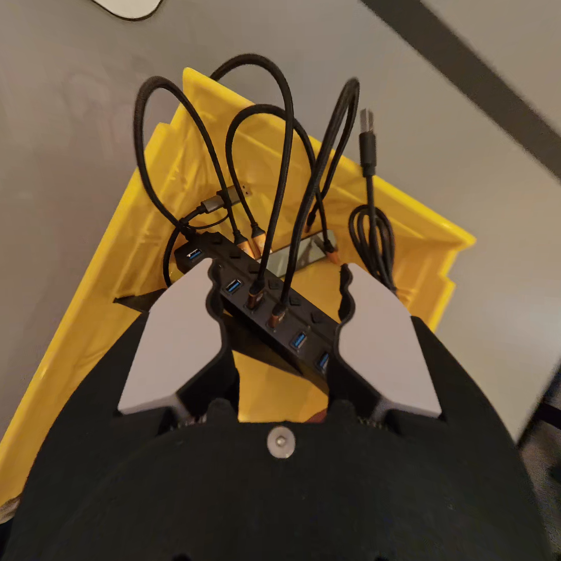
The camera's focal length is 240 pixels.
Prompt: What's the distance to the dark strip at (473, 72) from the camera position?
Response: about 0.268 m

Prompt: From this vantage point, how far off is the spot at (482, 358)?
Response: about 0.296 m

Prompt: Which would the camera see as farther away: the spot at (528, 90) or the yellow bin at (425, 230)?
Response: the spot at (528, 90)

